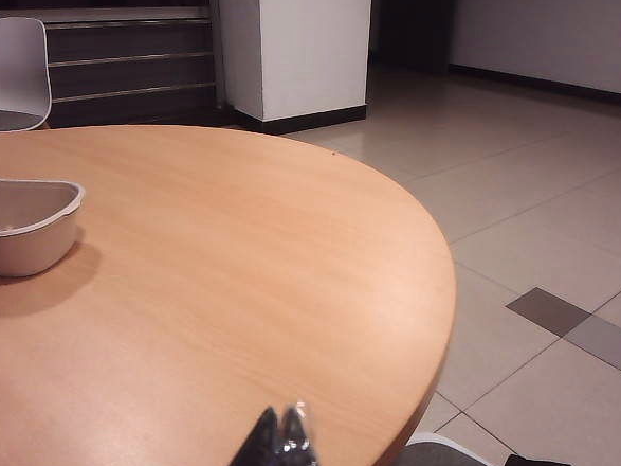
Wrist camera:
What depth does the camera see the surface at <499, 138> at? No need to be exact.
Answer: 351 cm
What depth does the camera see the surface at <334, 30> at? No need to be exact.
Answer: 338 cm
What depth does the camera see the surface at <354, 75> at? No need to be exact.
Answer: 368 cm
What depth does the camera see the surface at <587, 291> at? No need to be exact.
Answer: 178 cm
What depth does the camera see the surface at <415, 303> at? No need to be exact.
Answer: 41 cm
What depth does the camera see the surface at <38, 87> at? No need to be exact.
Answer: 205 cm
